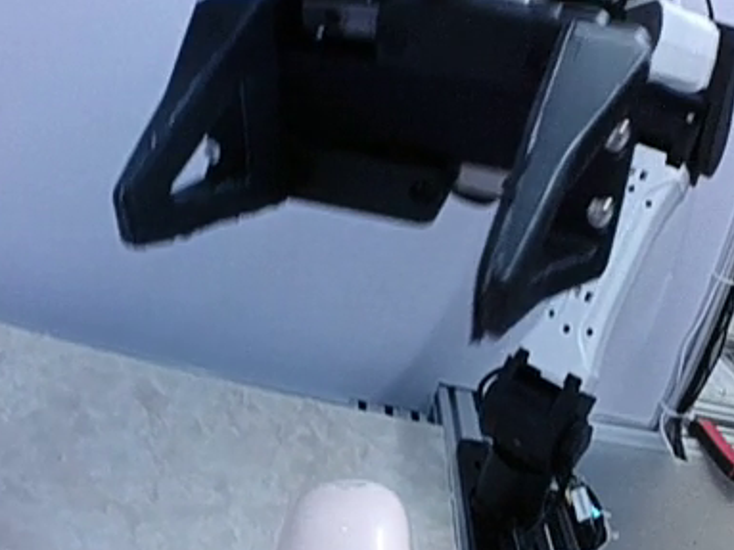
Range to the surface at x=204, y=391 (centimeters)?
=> Roughly 65.0 centimeters.
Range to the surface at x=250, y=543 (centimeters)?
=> Roughly 47.4 centimeters.
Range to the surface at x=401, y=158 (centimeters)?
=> Roughly 18.4 centimeters.
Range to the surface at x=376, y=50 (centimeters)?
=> Roughly 17.6 centimeters.
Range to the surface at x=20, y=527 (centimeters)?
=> Roughly 42.1 centimeters.
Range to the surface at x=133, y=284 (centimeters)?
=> Roughly 73.0 centimeters.
